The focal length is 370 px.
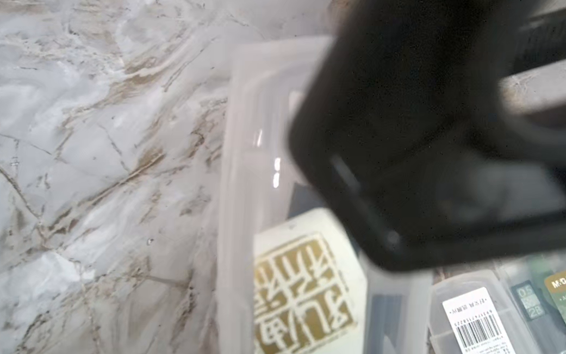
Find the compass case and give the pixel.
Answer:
[305, 304]

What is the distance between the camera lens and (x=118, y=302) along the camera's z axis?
8.31 inches

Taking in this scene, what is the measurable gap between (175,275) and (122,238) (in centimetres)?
3.9

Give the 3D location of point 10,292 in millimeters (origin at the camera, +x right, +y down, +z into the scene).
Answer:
(-149, 61, 221)

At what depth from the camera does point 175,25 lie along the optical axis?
28.7cm

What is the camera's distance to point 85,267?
0.22 metres

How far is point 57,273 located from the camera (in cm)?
22.2

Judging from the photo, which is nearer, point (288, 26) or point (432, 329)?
point (432, 329)

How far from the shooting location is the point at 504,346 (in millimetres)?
169

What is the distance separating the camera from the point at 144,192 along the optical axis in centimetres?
23.6

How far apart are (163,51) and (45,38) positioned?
8.9 cm

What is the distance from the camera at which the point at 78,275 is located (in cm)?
22.0

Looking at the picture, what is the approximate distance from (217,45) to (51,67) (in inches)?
4.56

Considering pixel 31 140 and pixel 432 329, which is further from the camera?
pixel 31 140

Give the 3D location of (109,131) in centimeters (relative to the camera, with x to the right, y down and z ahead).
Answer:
(-11.1, -2.7, 25.6)

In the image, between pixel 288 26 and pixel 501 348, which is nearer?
pixel 501 348

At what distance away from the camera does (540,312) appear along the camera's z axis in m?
0.17
